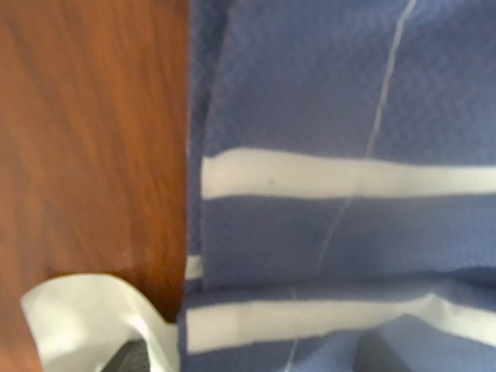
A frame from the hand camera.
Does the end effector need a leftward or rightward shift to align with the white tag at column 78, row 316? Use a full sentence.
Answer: To bring the tool in line with the white tag at column 78, row 316, nudge it left.
